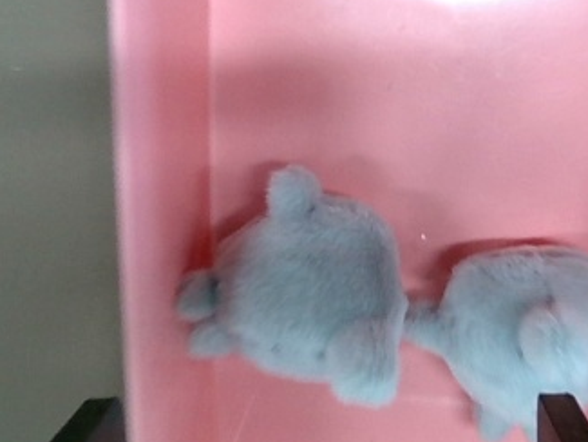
- how far to the container @ (503, 69) from gripper tips in each direction
[millimeters] A rough figure will do.
- right: 74 millimeters, then up: 79 millimeters, then forward: 188 millimeters
- What direction, left or right, puts the gripper in line with the grey plush toy @ (303, 296)?
- left
- Suppose you drive the end effector forward by 320 millimeters. Would you still come up short of the grey plush toy @ (303, 296)? True or false?
- false
